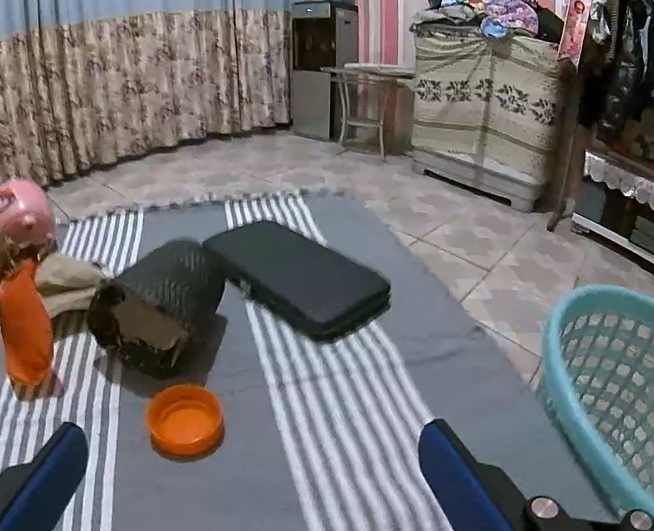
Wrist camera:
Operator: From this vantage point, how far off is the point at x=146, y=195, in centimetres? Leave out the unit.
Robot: 178
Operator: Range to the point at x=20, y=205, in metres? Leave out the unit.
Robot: 0.30
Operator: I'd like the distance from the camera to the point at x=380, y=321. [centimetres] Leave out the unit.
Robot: 28
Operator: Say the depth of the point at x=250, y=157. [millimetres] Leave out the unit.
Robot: 2342
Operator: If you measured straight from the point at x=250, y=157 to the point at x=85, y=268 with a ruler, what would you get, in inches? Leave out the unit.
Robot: 86
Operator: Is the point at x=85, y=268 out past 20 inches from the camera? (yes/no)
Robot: no
